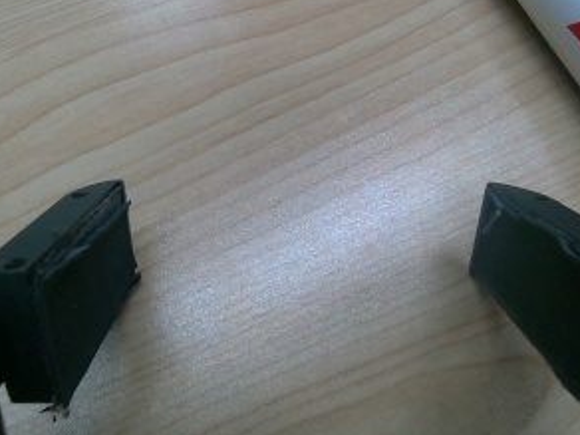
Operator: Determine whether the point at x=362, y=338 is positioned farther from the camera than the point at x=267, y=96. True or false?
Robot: false
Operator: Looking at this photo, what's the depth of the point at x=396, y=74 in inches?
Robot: Looking through the camera, the point at x=396, y=74 is about 5.2 inches away.
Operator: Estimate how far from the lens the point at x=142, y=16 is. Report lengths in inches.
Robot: The depth of the point at x=142, y=16 is 5.4 inches.
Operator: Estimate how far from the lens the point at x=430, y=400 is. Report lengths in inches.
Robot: The z-distance from the camera to the point at x=430, y=400 is 3.8 inches.
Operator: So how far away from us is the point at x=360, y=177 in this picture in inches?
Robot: The depth of the point at x=360, y=177 is 4.6 inches.
